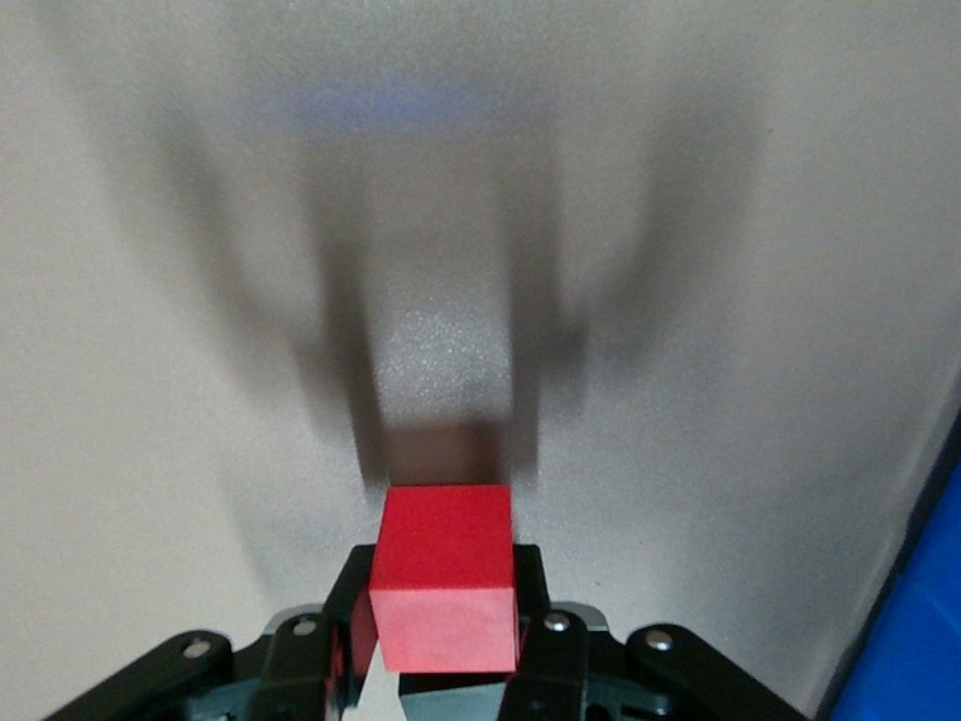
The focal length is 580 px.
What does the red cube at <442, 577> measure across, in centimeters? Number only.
3.4
